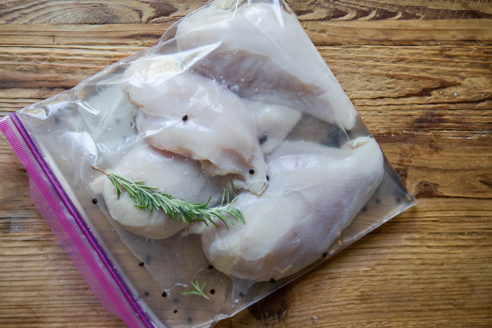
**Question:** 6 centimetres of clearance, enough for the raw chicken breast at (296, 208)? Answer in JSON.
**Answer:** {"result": false}

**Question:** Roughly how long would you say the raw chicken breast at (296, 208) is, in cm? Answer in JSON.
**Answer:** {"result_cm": 18.9}

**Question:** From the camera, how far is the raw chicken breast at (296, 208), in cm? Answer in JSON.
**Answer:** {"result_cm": 36.4}

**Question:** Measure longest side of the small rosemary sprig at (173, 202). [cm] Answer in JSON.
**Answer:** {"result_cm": 14.0}

